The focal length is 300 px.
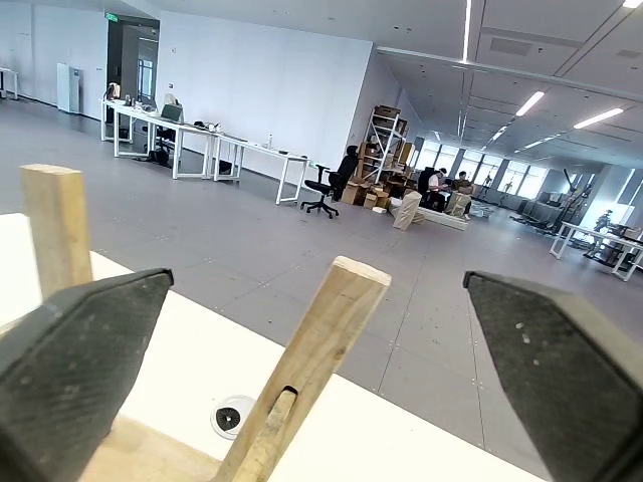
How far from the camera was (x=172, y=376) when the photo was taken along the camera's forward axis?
327mm

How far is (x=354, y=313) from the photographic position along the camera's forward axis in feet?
0.354

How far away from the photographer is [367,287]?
4.08 inches

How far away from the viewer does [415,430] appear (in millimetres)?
335

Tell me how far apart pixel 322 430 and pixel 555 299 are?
30.0 centimetres

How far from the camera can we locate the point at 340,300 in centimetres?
10.8

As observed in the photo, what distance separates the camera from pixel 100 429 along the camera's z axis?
6.5cm

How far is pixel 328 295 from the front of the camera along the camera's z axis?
0.110m

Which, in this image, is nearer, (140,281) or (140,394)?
(140,281)

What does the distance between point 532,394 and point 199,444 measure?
0.285m

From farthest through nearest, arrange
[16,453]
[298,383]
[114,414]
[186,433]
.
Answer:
[186,433]
[298,383]
[114,414]
[16,453]

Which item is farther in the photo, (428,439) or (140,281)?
(428,439)

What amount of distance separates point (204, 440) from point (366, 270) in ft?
0.851

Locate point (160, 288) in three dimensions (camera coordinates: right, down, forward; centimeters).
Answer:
(-4.6, 0.9, 8.8)

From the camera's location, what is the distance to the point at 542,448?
6.4cm

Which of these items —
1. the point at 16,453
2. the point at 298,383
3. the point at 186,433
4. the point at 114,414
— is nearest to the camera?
the point at 16,453

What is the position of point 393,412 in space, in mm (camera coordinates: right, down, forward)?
(84, 177, 351)

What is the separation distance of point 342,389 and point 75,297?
345 mm

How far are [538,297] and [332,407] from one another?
1.034 feet

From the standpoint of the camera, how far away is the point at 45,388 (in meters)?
0.051

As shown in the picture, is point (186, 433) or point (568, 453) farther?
point (186, 433)

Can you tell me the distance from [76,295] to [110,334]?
1.1cm

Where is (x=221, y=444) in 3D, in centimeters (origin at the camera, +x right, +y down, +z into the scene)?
(-8.8, 16.6, 27.3)
